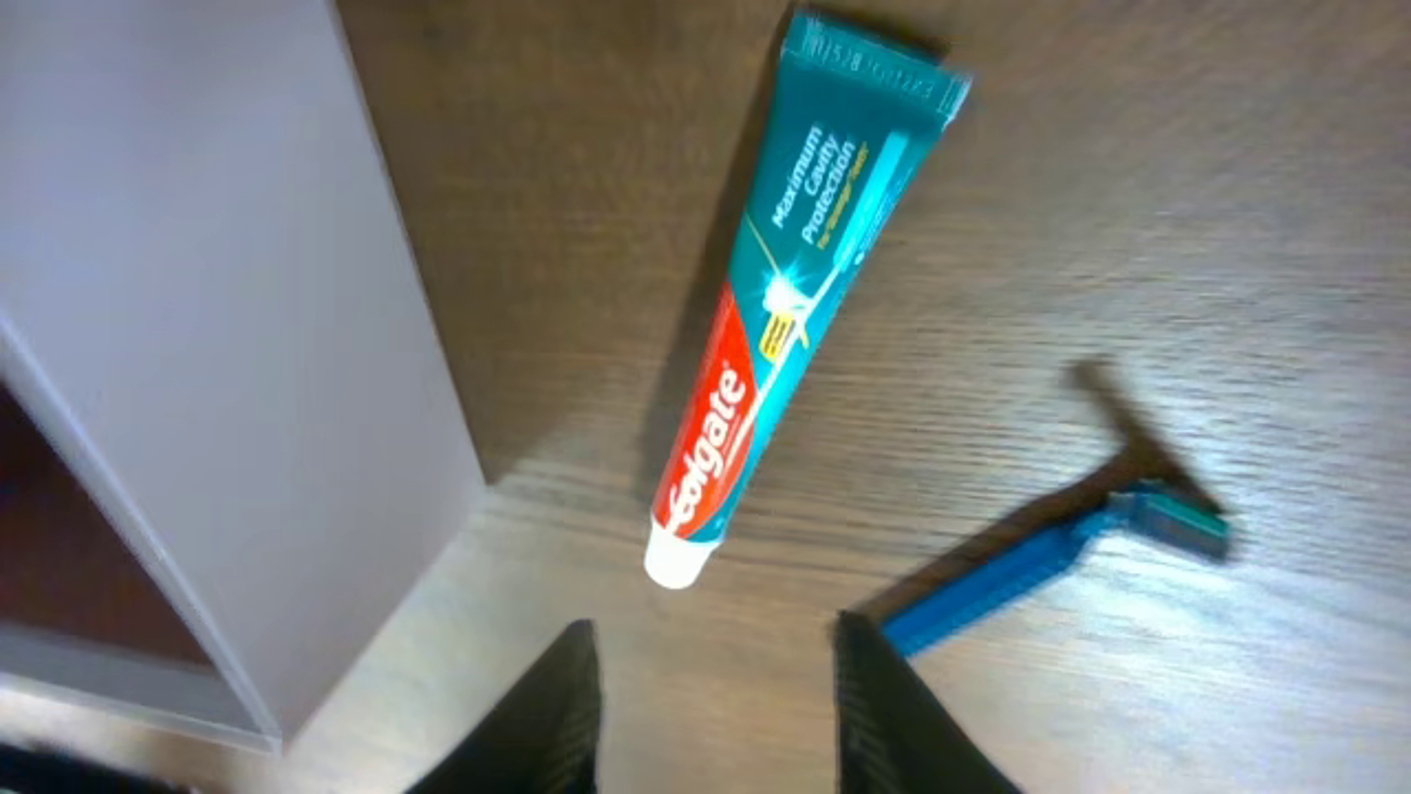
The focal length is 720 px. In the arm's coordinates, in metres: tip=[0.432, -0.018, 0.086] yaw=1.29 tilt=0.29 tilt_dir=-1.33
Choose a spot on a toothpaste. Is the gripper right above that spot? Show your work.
Toothpaste: at (783, 331)
Spot straight below the gripper: (793, 358)
Offset right in the picture ~ -0.003 m
Offset up in the picture ~ 0.005 m
Picture right, in the arm's axes = (cos(yaw), sin(yaw)) = (cos(1.29), sin(1.29)) = (0.277, 0.961)
Picture up, in the arm's axes = (-sin(yaw), cos(yaw)) = (-0.961, 0.277)
Move = offset right * picture right + offset up * picture up = -0.003 * (0.277, 0.961) + 0.005 * (-0.961, 0.277) = (-0.006, -0.001) m
New position = tip + move = (0.432, -0.018) + (-0.006, -0.001) = (0.426, -0.019) m
Length of the move = sqrt((-0.006)**2 + (-0.001)**2) = 0.006 m
Lined up (within 0.02 m)? 0.006 < 0.02, so yes
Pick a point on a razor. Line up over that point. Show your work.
Razor: at (1037, 561)
Spot straight below the gripper: (793, 358)
Offset right in the picture ~ 0.066 m
Offset up in the picture ~ -0.053 m
Picture right, in the arm's axes = (cos(yaw), sin(yaw)) = (cos(1.29), sin(1.29)) = (0.277, 0.961)
Picture up, in the arm's axes = (-sin(yaw), cos(yaw)) = (-0.961, 0.277)
Move = offset right * picture right + offset up * picture up = 0.066 * (0.277, 0.961) + (-0.053) * (-0.961, 0.277) = (0.069, 0.049) m
New position = tip + move = (0.432, -0.018) + (0.069, 0.049) = (0.501, 0.031) m
Length of the move = sqrt(0.069**2 + 0.049**2) = 0.085 m
Lined up before moving (within 0.02 m)? 0.085 >= 0.02, so no
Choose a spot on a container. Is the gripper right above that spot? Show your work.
Container: at (223, 331)
Spot straight below the gripper: (793, 358)
Offset right in the picture ~ -0.103 m
Offset up in the picture ~ 0.016 m
Picture right, in the arm's axes = (cos(yaw), sin(yaw)) = (cos(1.29), sin(1.29)) = (0.277, 0.961)
Picture up, in the arm's axes = (-sin(yaw), cos(yaw)) = (-0.961, 0.277)
Move = offset right * picture right + offset up * picture up = -0.103 * (0.277, 0.961) + 0.016 * (-0.961, 0.277) = (-0.044, -0.095) m
New position = tip + move = (0.432, -0.018) + (-0.044, -0.095) = (0.388, -0.113) m
Length of the move = sqrt((-0.044)**2 + (-0.095)**2) = 0.105 m
Lined up (within 0.02 m)? 0.105 >= 0.02, so no
